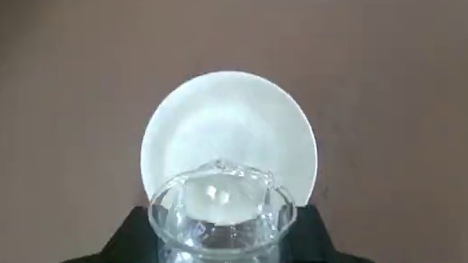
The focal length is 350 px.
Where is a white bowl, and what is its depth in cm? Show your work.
Pixel: (228, 130)
Opposite edges: (144, 133), (315, 140)
Span in the image = √((315 − 144)² + (140 − 133)²) = 171 px
Real span ≈ 11.6 cm
Depth = focal length × real span ÷ span in the image = 350 × 11.6 ÷ 171 = 23.7 cm
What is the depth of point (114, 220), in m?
0.257
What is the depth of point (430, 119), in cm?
31.0
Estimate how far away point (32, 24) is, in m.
0.284
